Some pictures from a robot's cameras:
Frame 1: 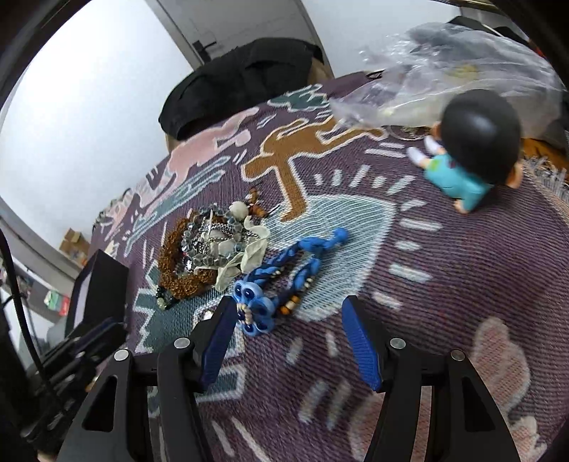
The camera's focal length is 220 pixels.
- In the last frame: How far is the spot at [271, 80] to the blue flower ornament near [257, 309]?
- 54 centimetres
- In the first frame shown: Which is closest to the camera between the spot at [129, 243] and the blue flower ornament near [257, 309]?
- the blue flower ornament near [257, 309]
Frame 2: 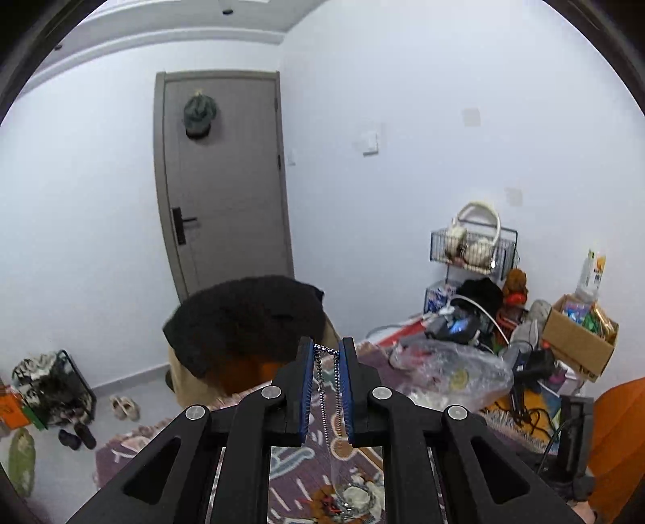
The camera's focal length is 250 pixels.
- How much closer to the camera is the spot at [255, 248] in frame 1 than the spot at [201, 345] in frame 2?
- 40 centimetres
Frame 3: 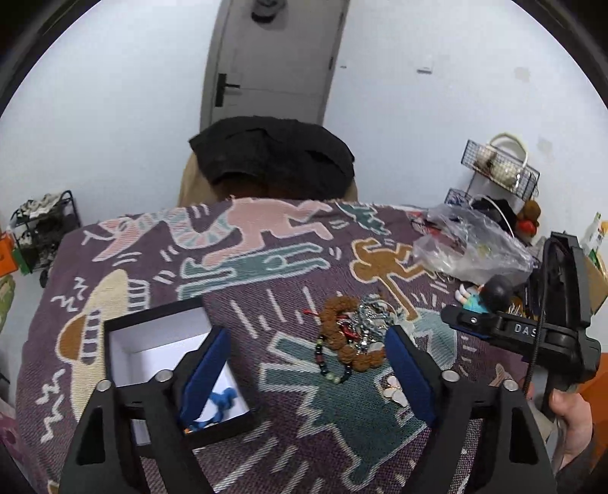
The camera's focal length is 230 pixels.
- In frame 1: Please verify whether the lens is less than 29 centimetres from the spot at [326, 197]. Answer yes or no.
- yes
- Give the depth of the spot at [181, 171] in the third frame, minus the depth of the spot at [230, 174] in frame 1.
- 107 centimetres
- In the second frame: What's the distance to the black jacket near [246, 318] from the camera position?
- 67 centimetres
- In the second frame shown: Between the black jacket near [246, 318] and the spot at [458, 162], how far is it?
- 84 centimetres
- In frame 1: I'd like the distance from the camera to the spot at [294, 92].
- 35 centimetres
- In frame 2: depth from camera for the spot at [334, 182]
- 124 centimetres
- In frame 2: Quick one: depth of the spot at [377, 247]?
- 113 centimetres
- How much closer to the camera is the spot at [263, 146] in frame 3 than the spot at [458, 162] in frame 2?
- 13 centimetres
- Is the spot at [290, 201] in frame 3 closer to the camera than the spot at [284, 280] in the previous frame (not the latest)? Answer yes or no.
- yes
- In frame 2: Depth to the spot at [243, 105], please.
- 128 centimetres
